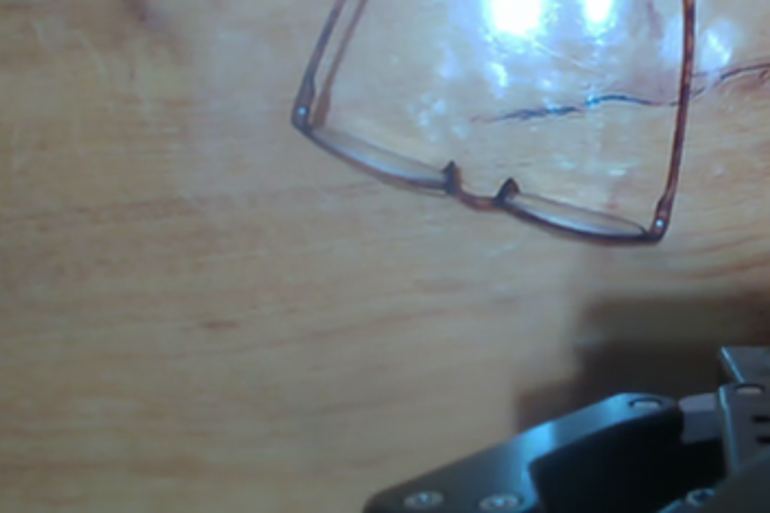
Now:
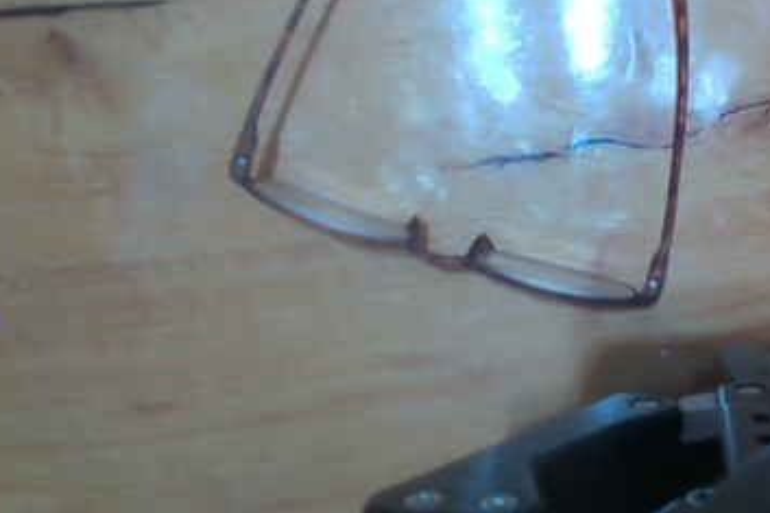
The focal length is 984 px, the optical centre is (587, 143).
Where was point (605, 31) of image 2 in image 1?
[620, 0]
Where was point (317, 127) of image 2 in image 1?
[363, 81]
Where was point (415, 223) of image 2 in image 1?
[451, 168]
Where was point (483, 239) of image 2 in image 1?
[510, 182]
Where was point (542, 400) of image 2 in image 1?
[559, 323]
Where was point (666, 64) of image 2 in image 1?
[674, 30]
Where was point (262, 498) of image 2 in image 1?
[316, 403]
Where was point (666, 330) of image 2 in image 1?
[669, 266]
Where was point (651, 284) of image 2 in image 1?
[657, 224]
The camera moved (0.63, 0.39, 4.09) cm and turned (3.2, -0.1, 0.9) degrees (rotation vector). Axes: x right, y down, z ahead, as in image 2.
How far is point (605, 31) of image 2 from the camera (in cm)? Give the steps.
Same point in image 1: (620, 0)
Lens distortion: small
Without the rotation = (620, 0) rotated by (-3.2, 0.1, -0.9) degrees = (620, 55)
Disparity in y = 55 - 31 = 24 px
Pixels from centre = 55 - 143 = -88 px
Depth = (focal length * move down - pixels from centre * move ahead) / disparity = (984 * 0.39 - (-88) * 4.09) / 24 = (383.76 - (-359.92)) / 24 = 743.68 / 24 = 31.0 cm
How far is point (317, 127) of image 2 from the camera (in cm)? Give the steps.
Same point in image 1: (363, 81)
Lens distortion: small
Without the rotation = (363, 81) rotated by (-3.2, 0.1, -0.9) degrees = (365, 140)
Disparity in x = 365 - 317 = 48 px
Pixels from centre = 365 - 587 = -222 px
Depth = (focal length * move right - pixels from centre * move ahead) / disparity = (984 * 0.63 - (-222) * 4.09) / 48 = (619.92 - (-907.98)) / 48 = 1527.9 / 48 = 31.8 cm
